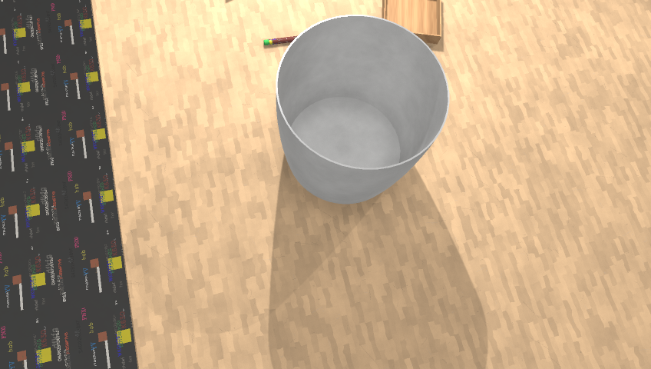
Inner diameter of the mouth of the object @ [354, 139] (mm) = 216
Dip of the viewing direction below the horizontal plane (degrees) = 69
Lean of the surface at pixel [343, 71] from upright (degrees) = 7
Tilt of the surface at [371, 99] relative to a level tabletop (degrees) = 79
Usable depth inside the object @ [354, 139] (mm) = 187
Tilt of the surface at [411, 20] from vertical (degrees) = 90
